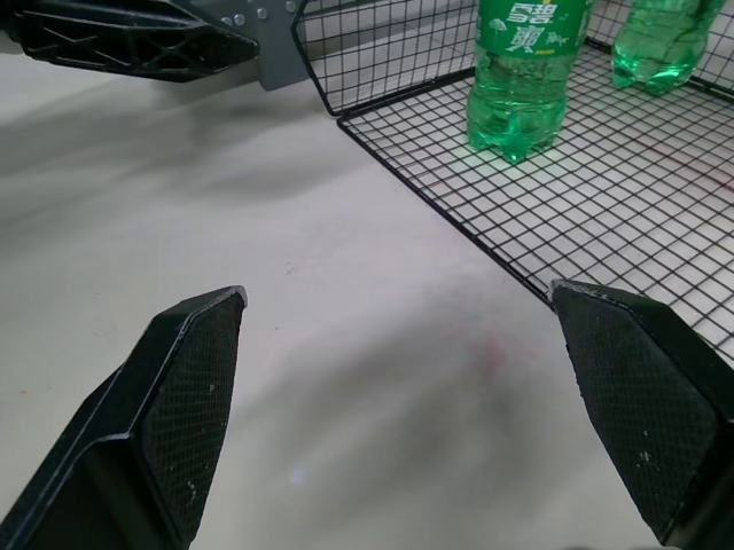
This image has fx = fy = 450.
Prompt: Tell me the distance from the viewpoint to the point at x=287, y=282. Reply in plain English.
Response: The camera is separated from the point at x=287, y=282 by 0.227 metres.

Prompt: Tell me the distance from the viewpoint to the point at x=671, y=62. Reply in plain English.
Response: The camera is separated from the point at x=671, y=62 by 0.326 metres.

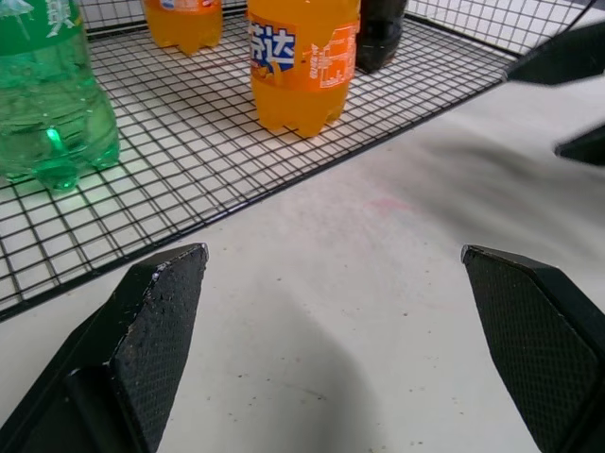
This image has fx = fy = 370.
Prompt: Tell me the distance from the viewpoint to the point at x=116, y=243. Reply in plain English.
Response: The camera is separated from the point at x=116, y=243 by 0.166 metres.

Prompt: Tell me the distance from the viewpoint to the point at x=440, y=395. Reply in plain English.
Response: The camera is separated from the point at x=440, y=395 by 0.126 metres.

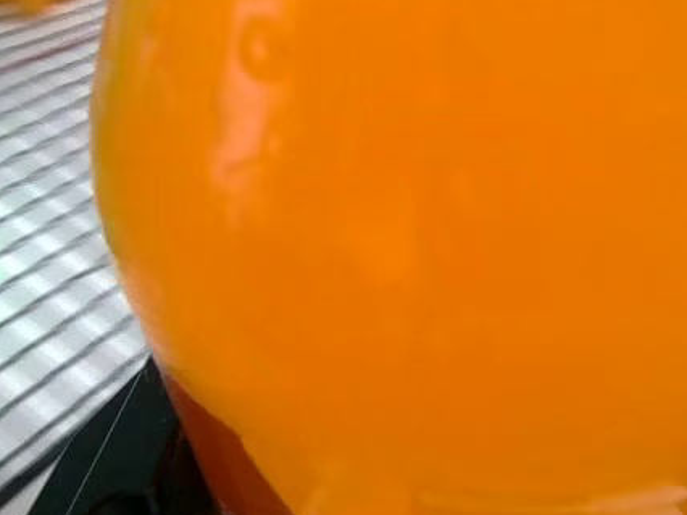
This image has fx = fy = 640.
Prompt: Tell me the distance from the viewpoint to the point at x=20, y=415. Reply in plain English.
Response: The camera is separated from the point at x=20, y=415 by 0.172 metres.

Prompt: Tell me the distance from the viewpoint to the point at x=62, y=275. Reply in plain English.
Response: The camera is separated from the point at x=62, y=275 by 0.205 metres.

